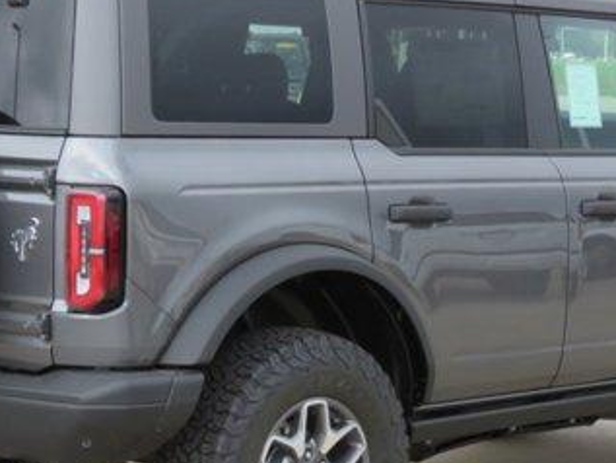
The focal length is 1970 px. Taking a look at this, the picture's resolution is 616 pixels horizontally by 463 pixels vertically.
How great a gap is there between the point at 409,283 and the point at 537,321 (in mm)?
605

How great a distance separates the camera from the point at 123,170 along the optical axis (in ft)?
16.5

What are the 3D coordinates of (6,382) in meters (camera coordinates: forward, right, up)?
(5.13, -0.78, -0.39)

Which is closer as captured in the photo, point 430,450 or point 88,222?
point 88,222

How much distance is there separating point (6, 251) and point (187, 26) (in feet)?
2.63

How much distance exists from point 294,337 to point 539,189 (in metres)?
1.10

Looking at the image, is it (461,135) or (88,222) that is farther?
(461,135)

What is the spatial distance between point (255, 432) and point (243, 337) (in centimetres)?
31

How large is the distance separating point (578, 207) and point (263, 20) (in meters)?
1.30

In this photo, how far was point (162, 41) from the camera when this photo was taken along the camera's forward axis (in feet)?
17.4

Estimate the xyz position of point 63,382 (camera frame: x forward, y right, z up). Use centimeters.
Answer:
(506, -63, -39)

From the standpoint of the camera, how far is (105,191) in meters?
4.99

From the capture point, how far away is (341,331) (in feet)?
19.6

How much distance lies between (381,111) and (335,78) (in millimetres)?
201

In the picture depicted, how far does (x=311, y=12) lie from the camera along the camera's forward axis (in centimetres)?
574

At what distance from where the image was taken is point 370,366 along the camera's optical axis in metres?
5.58

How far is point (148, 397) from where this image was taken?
16.5ft

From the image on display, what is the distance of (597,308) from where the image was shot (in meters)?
6.35

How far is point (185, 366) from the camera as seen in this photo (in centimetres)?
515

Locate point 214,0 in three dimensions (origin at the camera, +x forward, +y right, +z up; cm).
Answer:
(547, -26, 64)

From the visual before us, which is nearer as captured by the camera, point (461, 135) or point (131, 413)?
point (131, 413)
